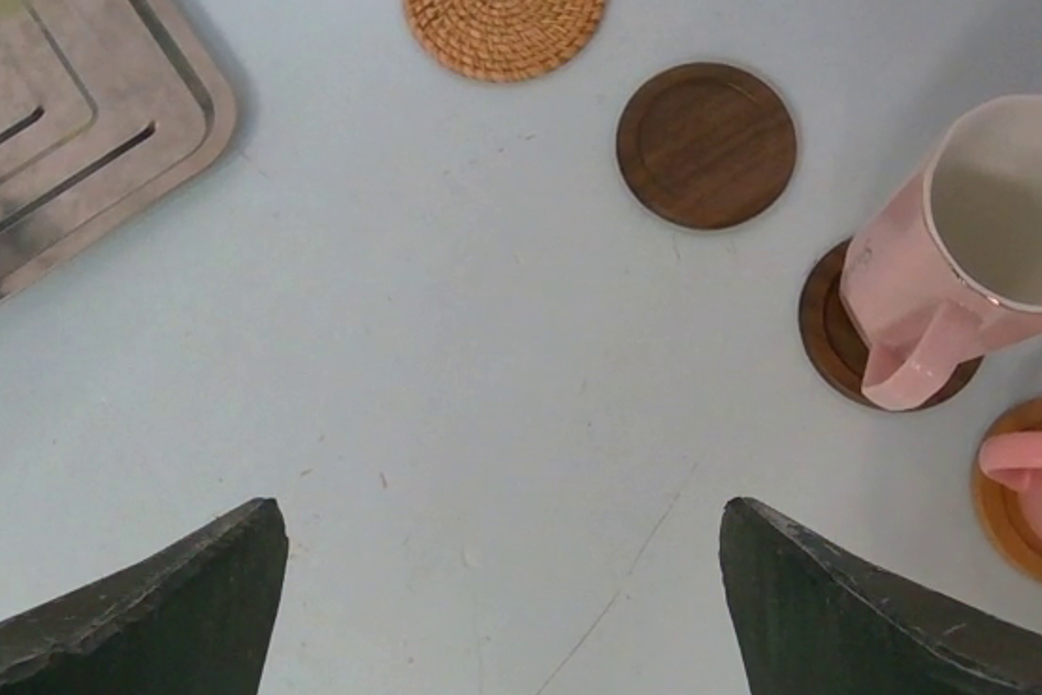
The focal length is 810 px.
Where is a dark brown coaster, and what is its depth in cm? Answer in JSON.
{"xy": [705, 123], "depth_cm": 40.9}
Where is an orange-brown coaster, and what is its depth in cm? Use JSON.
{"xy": [505, 19], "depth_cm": 42.5}
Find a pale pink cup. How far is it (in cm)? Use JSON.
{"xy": [1010, 242], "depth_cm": 32.8}
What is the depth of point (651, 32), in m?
0.43
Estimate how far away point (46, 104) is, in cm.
42.9
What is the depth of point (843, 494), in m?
0.38
